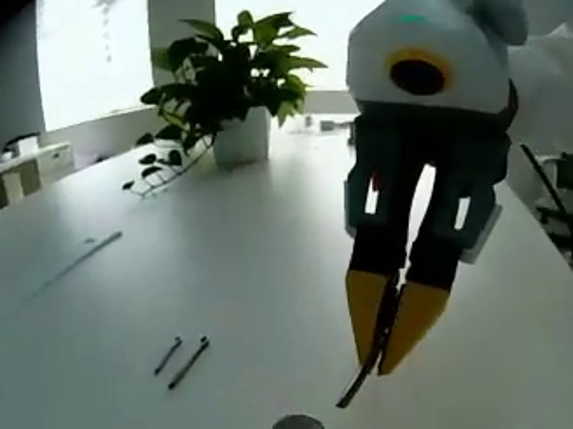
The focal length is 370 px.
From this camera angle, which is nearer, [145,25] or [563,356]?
[563,356]

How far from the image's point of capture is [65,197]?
752mm

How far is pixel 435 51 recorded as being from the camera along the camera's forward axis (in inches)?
4.99

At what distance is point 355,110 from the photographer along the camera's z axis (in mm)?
2313

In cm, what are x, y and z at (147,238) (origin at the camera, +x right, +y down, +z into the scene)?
(-18.2, 2.6, 46.3)

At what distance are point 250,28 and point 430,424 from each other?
804 mm

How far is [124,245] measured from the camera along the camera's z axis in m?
0.445

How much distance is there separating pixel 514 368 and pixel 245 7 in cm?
269.7

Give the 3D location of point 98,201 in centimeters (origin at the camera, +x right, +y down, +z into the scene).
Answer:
(-37.3, -3.8, 67.5)

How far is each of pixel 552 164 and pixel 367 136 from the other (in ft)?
6.401

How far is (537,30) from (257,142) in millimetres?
2060

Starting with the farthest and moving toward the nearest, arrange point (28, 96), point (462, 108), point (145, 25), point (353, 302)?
point (28, 96), point (145, 25), point (353, 302), point (462, 108)

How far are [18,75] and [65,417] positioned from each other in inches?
190.20

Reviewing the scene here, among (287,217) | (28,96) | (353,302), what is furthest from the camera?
(28,96)

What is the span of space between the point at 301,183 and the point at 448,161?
481 mm

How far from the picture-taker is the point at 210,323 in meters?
0.278

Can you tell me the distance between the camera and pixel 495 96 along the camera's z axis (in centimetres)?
13.5

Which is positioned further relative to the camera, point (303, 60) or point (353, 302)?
point (303, 60)

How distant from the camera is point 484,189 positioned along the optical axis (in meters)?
0.157

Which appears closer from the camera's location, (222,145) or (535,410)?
(535,410)

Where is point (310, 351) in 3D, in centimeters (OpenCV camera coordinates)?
(1.6, 9.3, 24.0)

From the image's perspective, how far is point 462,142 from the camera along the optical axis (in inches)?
6.45

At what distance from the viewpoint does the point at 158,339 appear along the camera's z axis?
0.261 m
